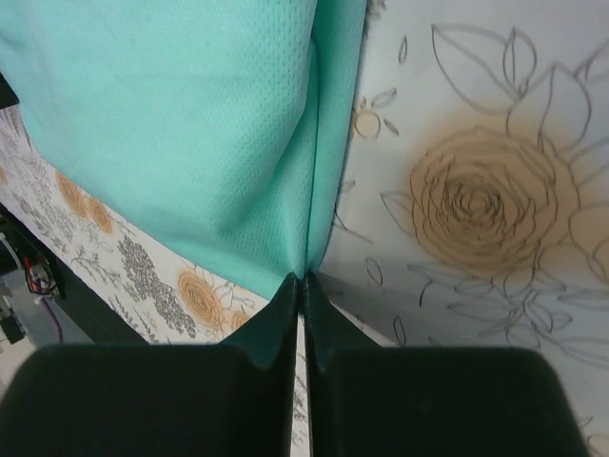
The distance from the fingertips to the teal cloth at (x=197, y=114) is seven centimetres.
